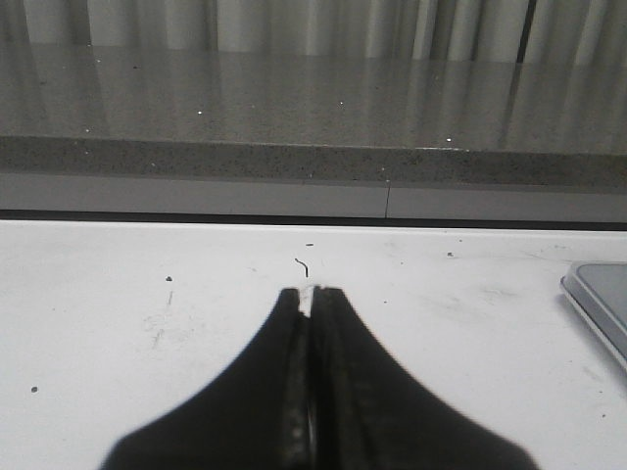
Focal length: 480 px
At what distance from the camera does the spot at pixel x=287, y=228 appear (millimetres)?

About 539 mm.

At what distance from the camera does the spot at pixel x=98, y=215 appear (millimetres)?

About 544 mm.

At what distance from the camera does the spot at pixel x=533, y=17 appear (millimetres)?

About 1056 mm.

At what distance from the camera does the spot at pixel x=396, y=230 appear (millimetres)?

About 543 mm.

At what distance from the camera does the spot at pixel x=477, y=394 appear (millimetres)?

About 334 mm.

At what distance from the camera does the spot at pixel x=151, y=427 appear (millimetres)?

About 60 mm.

